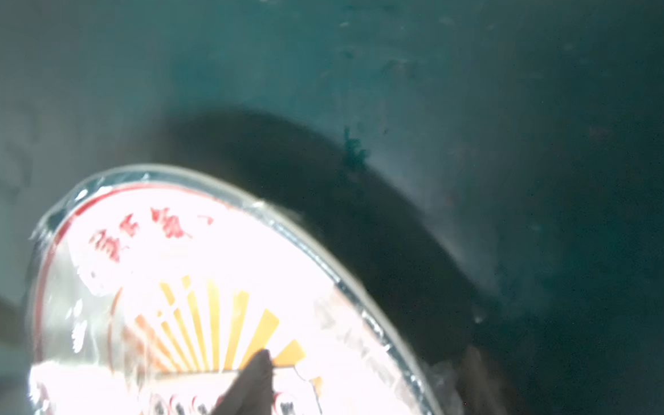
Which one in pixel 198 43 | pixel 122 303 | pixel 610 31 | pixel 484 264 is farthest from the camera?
pixel 122 303

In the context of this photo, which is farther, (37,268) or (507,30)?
(37,268)

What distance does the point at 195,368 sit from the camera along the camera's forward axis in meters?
0.144

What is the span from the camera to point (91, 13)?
0.471 ft

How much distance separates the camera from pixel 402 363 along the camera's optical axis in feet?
0.299

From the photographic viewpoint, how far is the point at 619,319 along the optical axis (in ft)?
0.269

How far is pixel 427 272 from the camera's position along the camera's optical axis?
0.102m

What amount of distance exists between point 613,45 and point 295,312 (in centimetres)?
9.7

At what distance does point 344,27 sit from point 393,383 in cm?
8.4

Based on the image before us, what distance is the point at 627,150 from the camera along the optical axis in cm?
7.3

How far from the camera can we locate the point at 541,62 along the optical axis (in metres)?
0.077

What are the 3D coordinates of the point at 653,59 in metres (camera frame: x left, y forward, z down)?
(-0.062, 0.067, -0.027)

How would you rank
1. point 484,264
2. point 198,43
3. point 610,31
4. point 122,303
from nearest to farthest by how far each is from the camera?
point 610,31 → point 484,264 → point 198,43 → point 122,303

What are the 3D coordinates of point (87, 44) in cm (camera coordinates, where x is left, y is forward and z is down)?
(9.5, 14.9, -6.0)

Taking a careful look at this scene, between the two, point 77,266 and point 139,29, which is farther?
point 77,266

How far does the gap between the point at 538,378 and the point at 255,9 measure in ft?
0.385

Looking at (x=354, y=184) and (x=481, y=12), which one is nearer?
(x=481, y=12)

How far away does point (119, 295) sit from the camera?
152 mm

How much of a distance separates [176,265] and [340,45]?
87 mm

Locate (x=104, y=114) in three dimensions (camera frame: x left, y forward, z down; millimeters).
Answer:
(89, 153, -35)

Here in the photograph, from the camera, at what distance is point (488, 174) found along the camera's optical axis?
3.46 inches

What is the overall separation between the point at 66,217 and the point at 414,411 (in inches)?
5.22

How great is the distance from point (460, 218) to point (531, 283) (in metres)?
0.021
